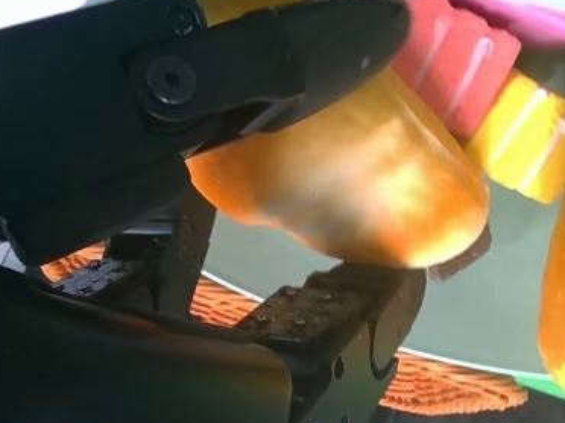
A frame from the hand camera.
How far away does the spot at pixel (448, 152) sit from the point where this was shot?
12.7 cm
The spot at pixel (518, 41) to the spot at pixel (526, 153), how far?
2.8 cm
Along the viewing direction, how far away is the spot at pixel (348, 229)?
13.2 cm
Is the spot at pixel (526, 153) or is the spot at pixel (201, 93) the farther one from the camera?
The spot at pixel (526, 153)
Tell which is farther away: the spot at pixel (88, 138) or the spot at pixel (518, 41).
The spot at pixel (518, 41)
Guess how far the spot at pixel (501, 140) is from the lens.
14.8 cm
